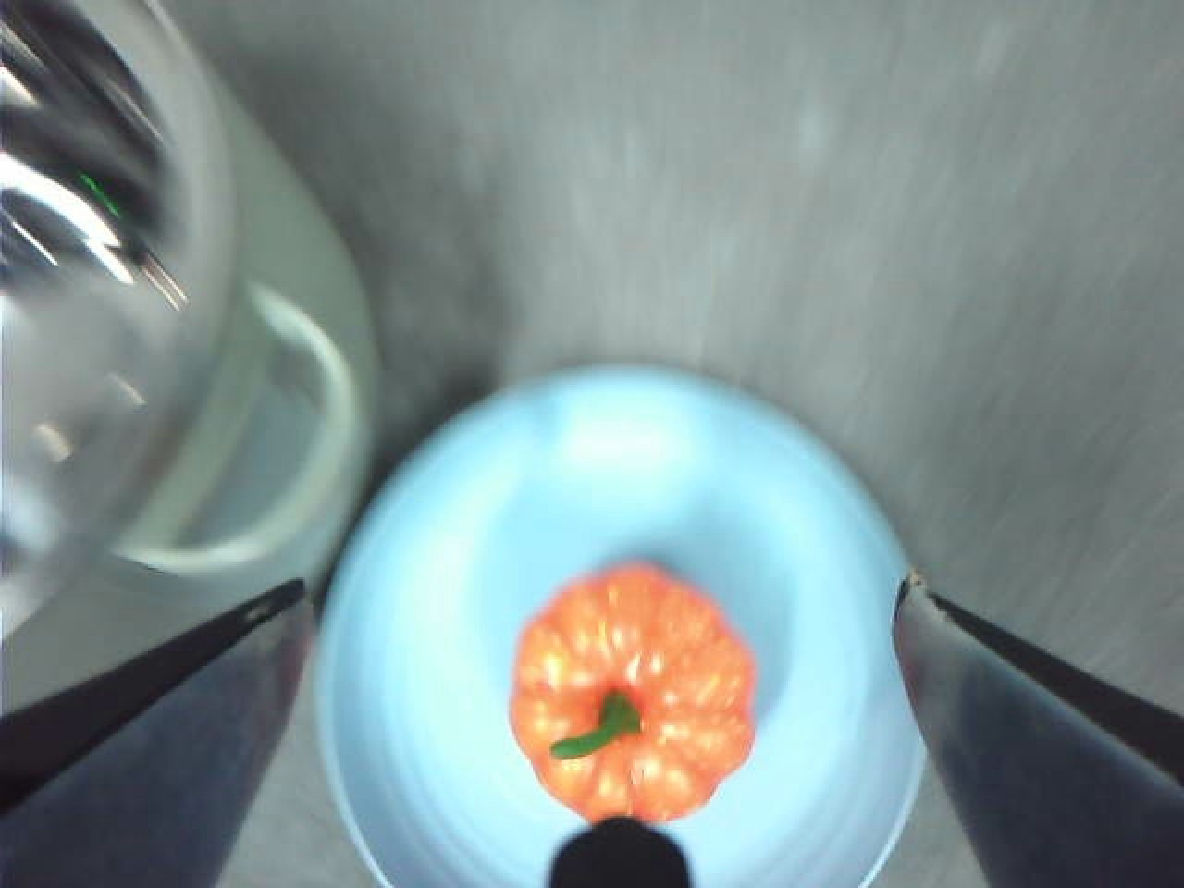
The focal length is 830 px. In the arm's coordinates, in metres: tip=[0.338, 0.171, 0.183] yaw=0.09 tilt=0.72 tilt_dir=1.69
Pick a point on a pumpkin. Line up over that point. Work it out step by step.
Pumpkin: pixel (633, 690)
Going straight down, the gripper lands at: (612, 665)
Error right in the image ~ 0.005 m
Error up in the image ~ -0.008 m
Image right, in the arm's axes = (cos(yaw), sin(yaw)) = (cos(0.09), sin(0.09)) = (0.996, 0.090)
Image up, in the arm's axes = (-sin(yaw), cos(yaw)) = (-0.090, 0.996)
Move = error right * image right + error up * image up = 0.005 * (0.996, 0.090) + (-0.008) * (-0.090, 0.996) = (0.006, -0.008) m
Goal = tip + move = (0.338, 0.171) + (0.006, -0.008) = (0.344, 0.163) m
Distance to move = sqrt(0.006**2 + (-0.008)**2) = 0.010 m
Lined up to begin with (within 0.02 m)? 0.010 < 0.02, so yes
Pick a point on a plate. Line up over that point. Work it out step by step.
Plate: pixel (446, 557)
Going straight down, the gripper lands at: (612, 665)
Error right in the image ~ -0.062 m
Error up in the image ~ 0.043 m
Image right, in the arm's axes = (cos(yaw), sin(yaw)) = (cos(0.09), sin(0.09)) = (0.996, 0.090)
Image up, in the arm's axes = (-sin(yaw), cos(yaw)) = (-0.090, 0.996)
Move = error right * image right + error up * image up = -0.062 * (0.996, 0.090) + 0.043 * (-0.090, 0.996) = (-0.066, 0.037) m
Goal = tip + move = (0.338, 0.171) + (-0.066, 0.037) = (0.272, 0.208) m
Distance to move = sqrt((-0.066)**2 + 0.037**2) = 0.076 m
Lined up to begin with (within 0.02 m)? 0.076 >= 0.02, so no
